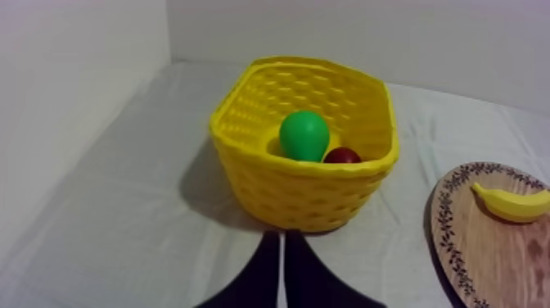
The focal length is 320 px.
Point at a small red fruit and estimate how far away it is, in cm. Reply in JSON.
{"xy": [342, 155], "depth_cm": 35.6}
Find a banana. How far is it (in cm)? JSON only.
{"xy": [518, 207], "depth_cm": 31.7}
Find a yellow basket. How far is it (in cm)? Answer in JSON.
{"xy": [304, 196], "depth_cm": 27.4}
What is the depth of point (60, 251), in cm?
28.7
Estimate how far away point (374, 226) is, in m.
0.337
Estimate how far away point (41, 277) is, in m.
0.257
